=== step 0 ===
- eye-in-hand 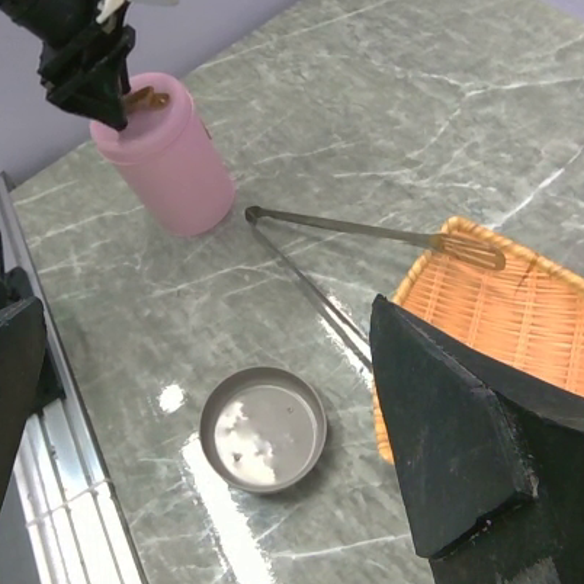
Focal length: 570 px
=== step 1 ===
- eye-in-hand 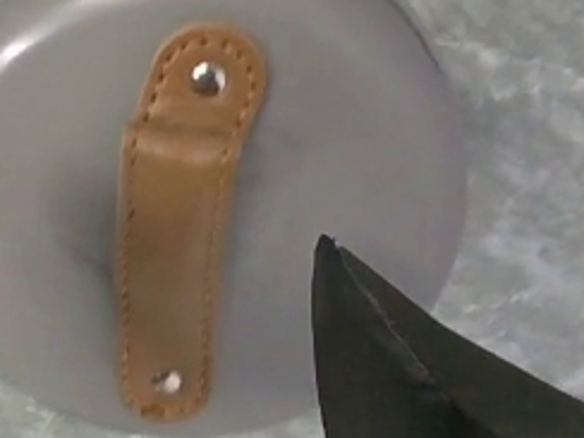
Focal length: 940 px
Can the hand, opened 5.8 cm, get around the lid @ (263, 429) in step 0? nope
